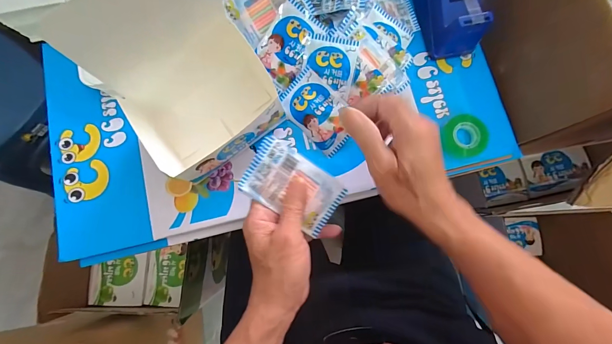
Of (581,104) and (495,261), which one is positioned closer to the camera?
(495,261)

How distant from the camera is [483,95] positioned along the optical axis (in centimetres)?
41.9

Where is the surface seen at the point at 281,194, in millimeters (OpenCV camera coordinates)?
(-26, 24, 320)

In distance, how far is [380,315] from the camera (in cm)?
40.9

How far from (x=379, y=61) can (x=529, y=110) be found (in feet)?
0.67

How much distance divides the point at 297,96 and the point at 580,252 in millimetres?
801

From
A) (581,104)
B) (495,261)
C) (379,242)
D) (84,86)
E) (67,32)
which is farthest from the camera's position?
(379,242)

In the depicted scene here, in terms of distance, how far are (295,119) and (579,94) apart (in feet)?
1.04

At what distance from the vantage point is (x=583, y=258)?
72.3cm

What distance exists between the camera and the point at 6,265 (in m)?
1.03

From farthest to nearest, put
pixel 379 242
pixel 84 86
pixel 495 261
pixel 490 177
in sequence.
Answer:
pixel 490 177
pixel 379 242
pixel 84 86
pixel 495 261

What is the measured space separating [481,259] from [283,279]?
0.18 meters

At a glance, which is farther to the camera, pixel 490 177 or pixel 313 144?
pixel 490 177

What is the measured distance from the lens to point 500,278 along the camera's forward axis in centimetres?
27.1

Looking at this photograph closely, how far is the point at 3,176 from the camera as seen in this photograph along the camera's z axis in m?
0.66

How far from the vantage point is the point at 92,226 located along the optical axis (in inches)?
14.85

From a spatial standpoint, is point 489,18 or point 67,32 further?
point 489,18

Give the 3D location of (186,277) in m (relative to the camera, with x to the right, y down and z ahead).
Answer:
(-0.204, 0.180, 0.519)

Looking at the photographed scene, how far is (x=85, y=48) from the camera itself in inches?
9.83

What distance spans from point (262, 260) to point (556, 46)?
40.0 centimetres

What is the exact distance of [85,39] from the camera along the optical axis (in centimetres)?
24.5

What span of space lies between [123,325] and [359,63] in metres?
0.62

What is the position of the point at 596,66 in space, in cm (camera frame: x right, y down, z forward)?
(29.3, -10.6, 30.7)
